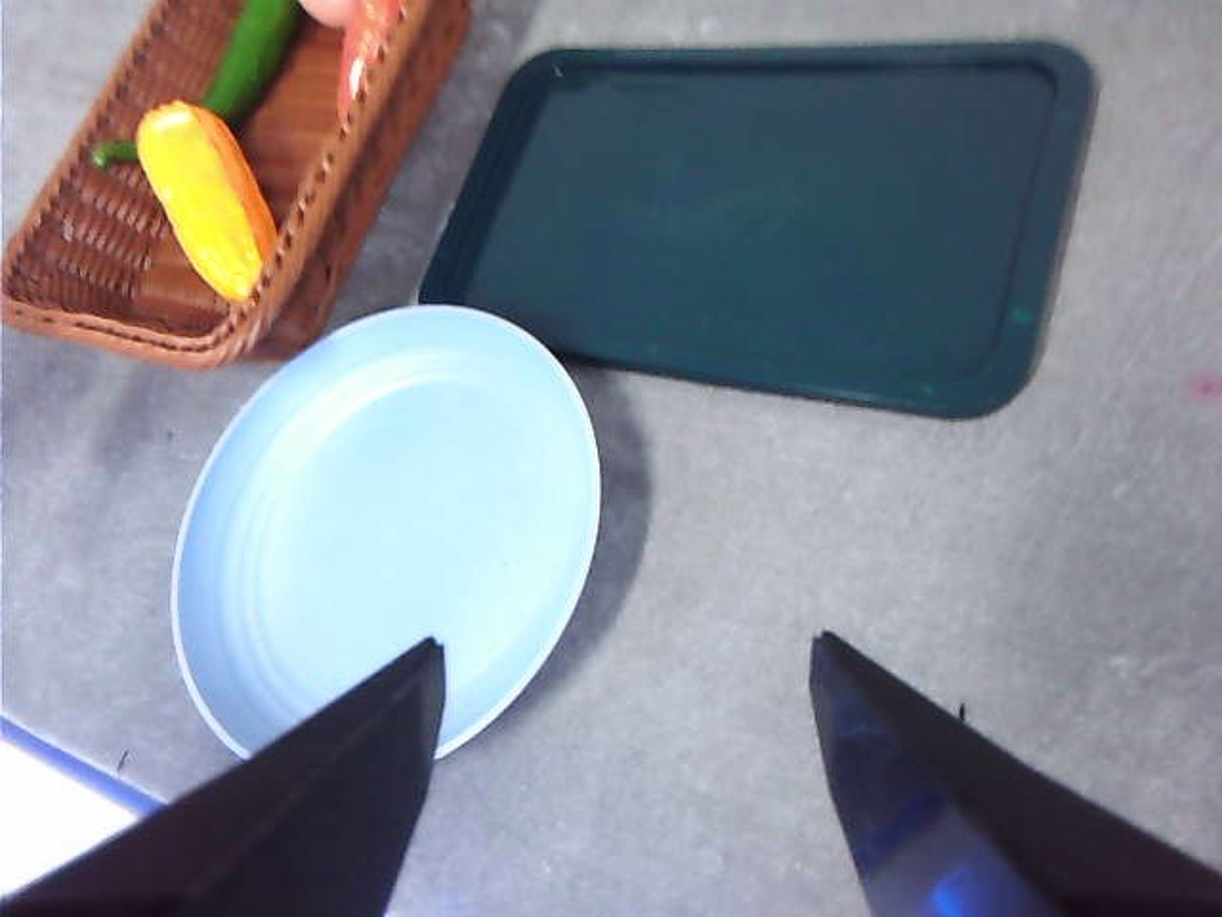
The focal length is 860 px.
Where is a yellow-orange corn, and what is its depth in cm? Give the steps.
Position in the image: (193, 161)
Edge pixels: (168, 219), (253, 176)
Size in pixels = sqrt((253 - 168)**2 + (219 - 176)**2) = 95 px
Physical size ~ 4.6 cm
Depth = focal length * physical size / size in pixels = 860 * 4.6 / 95 = 41.6 cm
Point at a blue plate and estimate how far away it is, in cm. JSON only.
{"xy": [401, 491], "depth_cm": 37.9}
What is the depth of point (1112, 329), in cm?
29.9
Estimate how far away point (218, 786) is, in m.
0.082
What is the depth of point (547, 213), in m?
0.405
